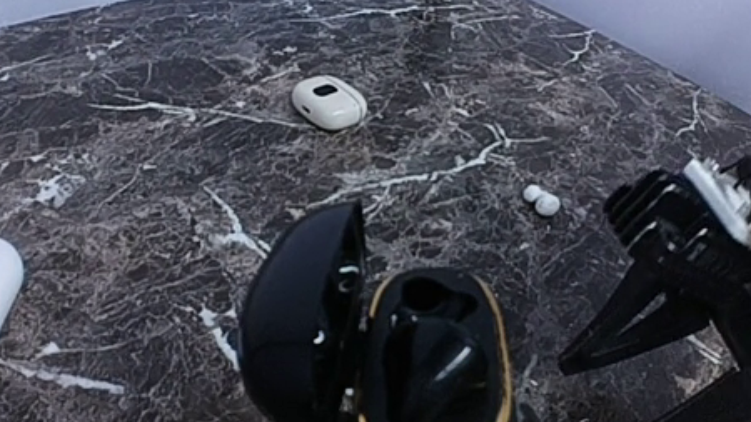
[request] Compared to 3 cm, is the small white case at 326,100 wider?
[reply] yes
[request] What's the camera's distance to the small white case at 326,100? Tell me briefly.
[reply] 40 cm, roughly.
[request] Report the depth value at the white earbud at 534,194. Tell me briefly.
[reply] Roughly 39 cm from the viewpoint.
